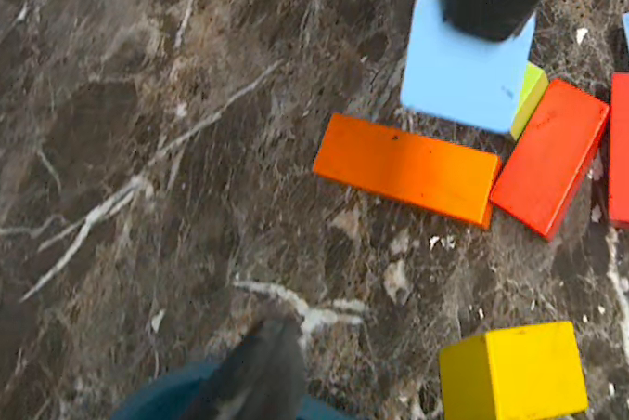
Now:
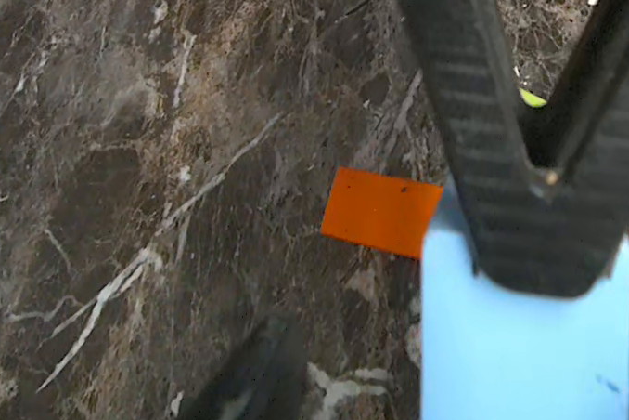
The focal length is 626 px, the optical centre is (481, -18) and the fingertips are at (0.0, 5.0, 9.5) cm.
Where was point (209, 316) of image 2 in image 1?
[195, 242]
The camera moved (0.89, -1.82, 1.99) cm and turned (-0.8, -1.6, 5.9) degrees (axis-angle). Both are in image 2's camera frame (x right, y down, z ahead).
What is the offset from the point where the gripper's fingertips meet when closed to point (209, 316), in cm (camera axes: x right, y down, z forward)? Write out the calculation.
Same point in image 1: (195, 242)
Lens distortion: small, but non-square pixels can throw off triangulation
Estimated depth ≈ 30.0 cm
Right of the camera ≈ -13.0 cm
Down from the camera ≈ 15.0 cm
From the fingertips = (right, down, depth) − fingertips = (-13.0, 15.0, 30.0) − (0.0, 5.0, 9.5) = (-13.0, 10.0, 20.5) cm
Between the fingers? no
